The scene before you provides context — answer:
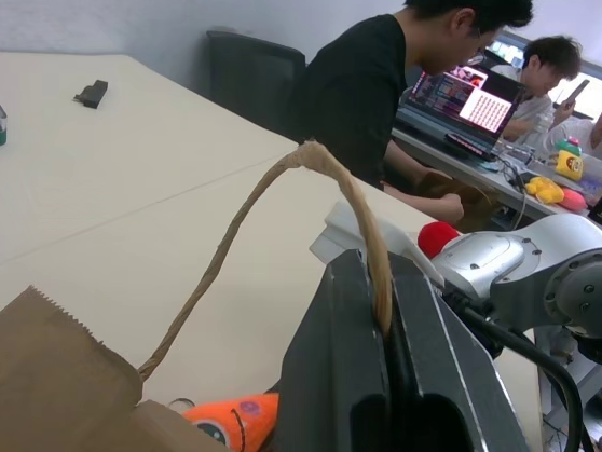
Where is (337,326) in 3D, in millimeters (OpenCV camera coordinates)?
(5, 15, 63)

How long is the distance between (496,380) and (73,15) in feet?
2.944

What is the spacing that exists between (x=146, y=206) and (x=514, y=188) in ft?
3.068

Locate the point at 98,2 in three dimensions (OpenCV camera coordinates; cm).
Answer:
(-36.3, -40.3, 77.4)

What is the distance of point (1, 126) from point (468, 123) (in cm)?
108.8

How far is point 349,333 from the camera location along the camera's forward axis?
62mm

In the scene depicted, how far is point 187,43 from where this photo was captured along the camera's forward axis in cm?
99.4

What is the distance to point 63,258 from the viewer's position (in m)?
0.327

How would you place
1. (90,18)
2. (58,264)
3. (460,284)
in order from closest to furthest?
(460,284)
(58,264)
(90,18)

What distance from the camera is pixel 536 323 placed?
0.238 metres

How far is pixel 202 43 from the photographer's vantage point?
102.7 cm

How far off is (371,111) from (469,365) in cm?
87.1

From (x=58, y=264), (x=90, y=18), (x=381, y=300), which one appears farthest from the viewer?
(x=90, y=18)

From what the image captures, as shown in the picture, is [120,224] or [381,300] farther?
[120,224]

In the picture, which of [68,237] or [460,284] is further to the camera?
[68,237]

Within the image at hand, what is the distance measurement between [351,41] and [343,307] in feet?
3.035

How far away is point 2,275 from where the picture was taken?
296mm

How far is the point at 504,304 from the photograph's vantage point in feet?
0.756

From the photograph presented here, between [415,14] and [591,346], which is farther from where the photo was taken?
[415,14]

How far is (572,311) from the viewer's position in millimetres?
232

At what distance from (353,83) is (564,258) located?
2.364 ft

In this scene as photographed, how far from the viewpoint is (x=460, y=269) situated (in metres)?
0.231

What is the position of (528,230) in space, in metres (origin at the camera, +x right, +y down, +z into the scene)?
(0.145, 0.003, 0.265)
